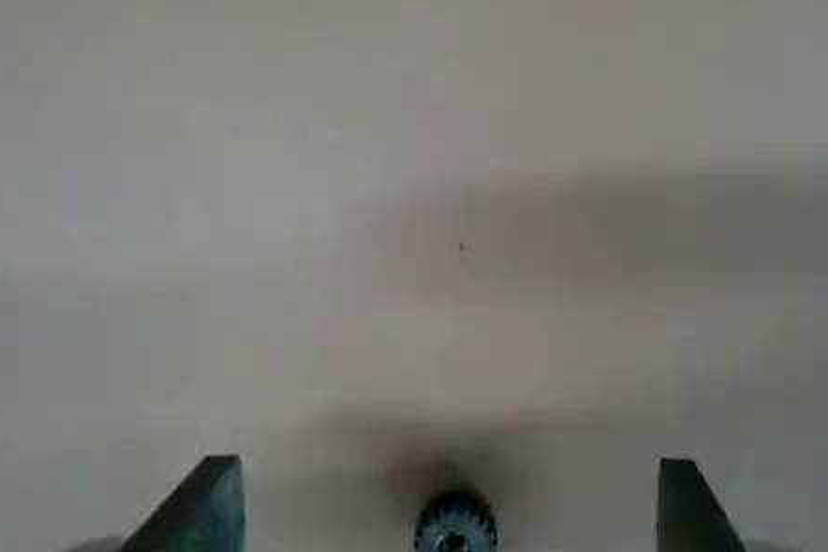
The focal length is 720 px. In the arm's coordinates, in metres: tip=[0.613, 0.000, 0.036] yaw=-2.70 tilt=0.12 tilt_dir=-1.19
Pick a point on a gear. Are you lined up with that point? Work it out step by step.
Gear: pixel (453, 538)
Spot straight below the gripper: (463, 424)
Error right in the image ≈ -0.002 m
Error up in the image ≈ -0.029 m
Image right, in the arm's axes = (cos(yaw), sin(yaw)) = (cos(-2.70), sin(-2.70)) = (-0.904, -0.427)
Image up, in the arm's axes = (-sin(yaw), cos(yaw)) = (0.427, -0.904)
Move = error right * image right + error up * image up = -0.002 * (-0.904, -0.427) + (-0.029) * (0.427, -0.904) = (-0.011, 0.027) m
Target = tip + move = (0.613, 0.000) + (-0.011, 0.027) = (0.602, 0.027) m
Distance to move = sqrt((-0.011)^2 + 0.027^2) = 0.029 m
Lined up (within 0.02 m)? 0.029 >= 0.02, so no
